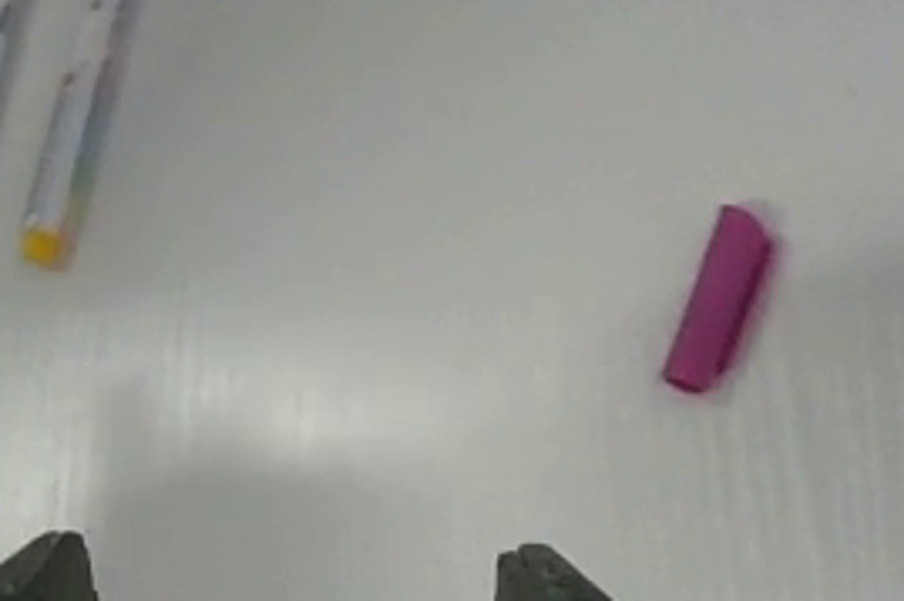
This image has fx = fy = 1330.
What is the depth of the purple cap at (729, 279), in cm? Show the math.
True span ≈ 4.2 cm
Endpoints: (689, 392), (752, 215)
Apparent span = √((752 − 689)² + (392 − 215)²) = 188 px
Depth = focal length × true span / apparent span = 1330 × 4.2 / 188 = 29.7 cm
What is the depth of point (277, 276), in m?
0.341
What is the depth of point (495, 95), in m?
0.333
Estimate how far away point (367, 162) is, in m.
0.341
